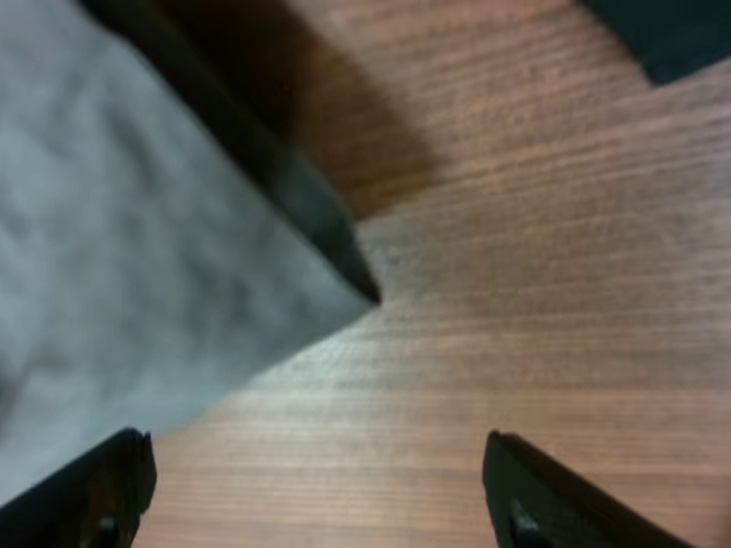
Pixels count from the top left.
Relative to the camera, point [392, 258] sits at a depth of 13 cm.
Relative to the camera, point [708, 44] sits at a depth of 9 cm.
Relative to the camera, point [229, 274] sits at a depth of 14 cm.
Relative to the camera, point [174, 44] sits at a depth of 11 cm.
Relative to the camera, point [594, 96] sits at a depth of 10 cm.
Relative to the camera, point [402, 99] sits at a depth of 11 cm.
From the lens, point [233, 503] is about 21 cm away.
